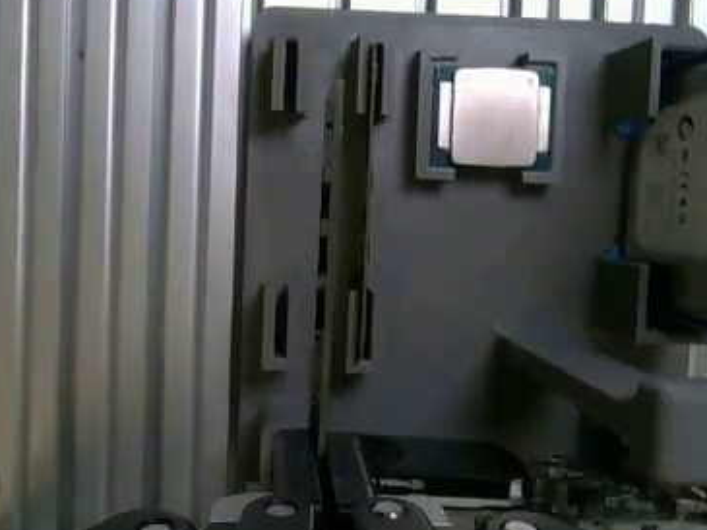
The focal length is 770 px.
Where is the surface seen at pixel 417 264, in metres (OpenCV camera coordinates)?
(0.028, -0.001, 0.353)

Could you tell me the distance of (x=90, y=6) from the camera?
1.094ft

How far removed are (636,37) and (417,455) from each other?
0.704 feet

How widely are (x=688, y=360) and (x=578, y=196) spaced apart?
0.094 metres

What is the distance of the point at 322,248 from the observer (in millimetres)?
350

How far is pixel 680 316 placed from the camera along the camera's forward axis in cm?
32.2

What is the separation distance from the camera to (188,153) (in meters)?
0.344

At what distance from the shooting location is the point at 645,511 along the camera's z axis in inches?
11.67

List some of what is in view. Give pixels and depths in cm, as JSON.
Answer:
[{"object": "ram", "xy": [322, 254], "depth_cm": 35.0}, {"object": "processor chip", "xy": [494, 117], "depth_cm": 34.0}, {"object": "grey parts holder", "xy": [452, 294], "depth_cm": 35.7}]

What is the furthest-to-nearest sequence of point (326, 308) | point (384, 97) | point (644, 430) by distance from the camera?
point (326, 308)
point (384, 97)
point (644, 430)

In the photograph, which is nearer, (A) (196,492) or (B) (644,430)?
(B) (644,430)

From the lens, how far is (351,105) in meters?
0.345

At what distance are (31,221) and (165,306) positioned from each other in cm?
7.3

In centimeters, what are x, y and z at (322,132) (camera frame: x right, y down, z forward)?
(-1.4, -6.0, 34.4)

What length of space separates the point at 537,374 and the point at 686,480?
96 mm

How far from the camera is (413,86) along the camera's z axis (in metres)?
0.346

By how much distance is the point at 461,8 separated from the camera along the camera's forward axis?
357 millimetres

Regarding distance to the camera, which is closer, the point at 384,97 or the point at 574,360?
the point at 574,360
